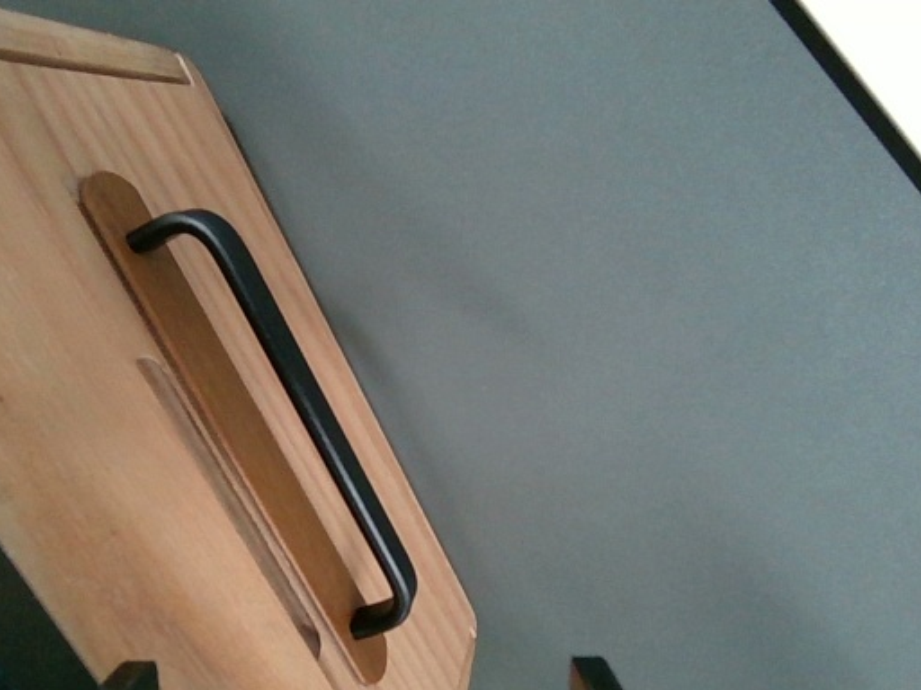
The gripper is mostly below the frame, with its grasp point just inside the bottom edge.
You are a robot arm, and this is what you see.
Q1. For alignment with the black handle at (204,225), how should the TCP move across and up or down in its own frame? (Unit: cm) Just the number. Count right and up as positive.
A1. (-5.3, 11.0)

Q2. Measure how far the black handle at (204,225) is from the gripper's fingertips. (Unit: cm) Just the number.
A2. 14.5

